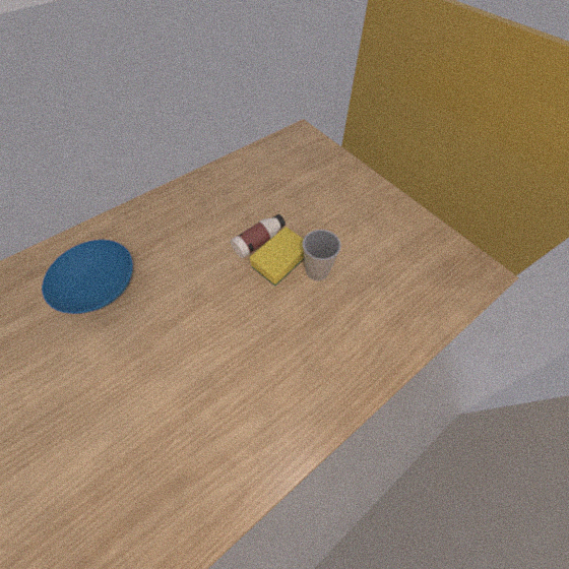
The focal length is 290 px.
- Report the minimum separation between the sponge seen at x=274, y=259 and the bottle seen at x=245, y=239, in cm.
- Roughly 0.8 centimetres.
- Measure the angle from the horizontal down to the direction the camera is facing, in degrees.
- Roughly 61°.
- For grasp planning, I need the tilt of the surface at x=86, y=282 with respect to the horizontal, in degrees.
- Roughly 1°.
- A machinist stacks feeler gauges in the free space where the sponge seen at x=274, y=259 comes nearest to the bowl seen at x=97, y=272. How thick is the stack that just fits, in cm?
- Roughly 22.1 centimetres.
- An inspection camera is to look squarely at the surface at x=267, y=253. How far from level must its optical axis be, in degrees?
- Roughly 90°.
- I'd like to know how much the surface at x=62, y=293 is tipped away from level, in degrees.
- Roughly 42°.
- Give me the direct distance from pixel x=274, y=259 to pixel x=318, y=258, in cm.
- Roughly 10.1 centimetres.
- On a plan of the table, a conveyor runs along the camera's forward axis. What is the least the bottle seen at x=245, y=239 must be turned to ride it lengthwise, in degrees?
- Roughly 50°.
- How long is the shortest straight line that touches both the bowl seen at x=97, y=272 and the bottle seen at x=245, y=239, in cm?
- Roughly 19.0 centimetres.
